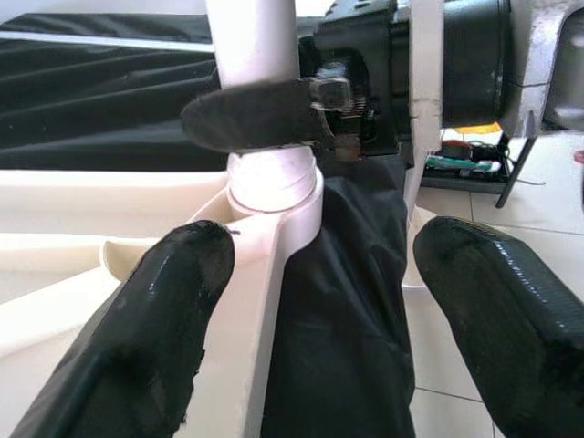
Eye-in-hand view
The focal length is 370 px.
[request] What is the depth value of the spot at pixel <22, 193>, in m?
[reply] 0.197 m
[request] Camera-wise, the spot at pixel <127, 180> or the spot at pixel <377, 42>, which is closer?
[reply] the spot at pixel <377, 42>
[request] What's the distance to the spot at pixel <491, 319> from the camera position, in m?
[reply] 0.068 m
